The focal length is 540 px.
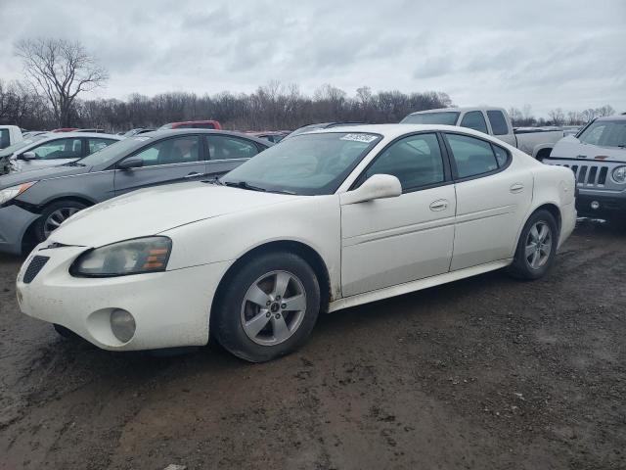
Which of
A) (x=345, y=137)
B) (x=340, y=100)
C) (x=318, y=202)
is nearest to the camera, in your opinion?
(x=318, y=202)

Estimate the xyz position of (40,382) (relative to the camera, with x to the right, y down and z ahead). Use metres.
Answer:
(-1.64, 0.89, 3.24)

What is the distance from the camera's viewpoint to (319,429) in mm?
2721

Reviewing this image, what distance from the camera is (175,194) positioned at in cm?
397

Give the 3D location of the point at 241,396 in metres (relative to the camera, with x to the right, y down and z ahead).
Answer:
(-0.41, 0.91, 3.04)

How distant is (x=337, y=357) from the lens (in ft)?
11.6

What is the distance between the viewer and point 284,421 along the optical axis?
279 centimetres

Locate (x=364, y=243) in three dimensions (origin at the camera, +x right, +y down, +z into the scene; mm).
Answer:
(361, 58, 3781)

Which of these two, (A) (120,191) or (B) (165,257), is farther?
(A) (120,191)

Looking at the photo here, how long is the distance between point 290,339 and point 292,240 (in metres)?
0.64

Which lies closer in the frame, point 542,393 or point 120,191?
point 542,393

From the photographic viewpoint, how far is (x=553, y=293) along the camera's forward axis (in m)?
4.85

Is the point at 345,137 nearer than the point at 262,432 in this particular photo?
No

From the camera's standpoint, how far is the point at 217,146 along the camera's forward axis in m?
7.35

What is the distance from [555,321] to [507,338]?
0.59 m

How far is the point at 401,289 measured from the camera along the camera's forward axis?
4.07 m

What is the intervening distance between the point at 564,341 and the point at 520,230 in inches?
52.4

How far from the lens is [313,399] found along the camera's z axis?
9.88 feet

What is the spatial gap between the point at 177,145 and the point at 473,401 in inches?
209

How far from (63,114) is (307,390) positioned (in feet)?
239

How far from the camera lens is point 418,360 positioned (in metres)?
3.48

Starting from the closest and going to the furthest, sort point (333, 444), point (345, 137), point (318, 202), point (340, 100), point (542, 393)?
point (333, 444) → point (542, 393) → point (318, 202) → point (345, 137) → point (340, 100)

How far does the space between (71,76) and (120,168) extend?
74.1 meters
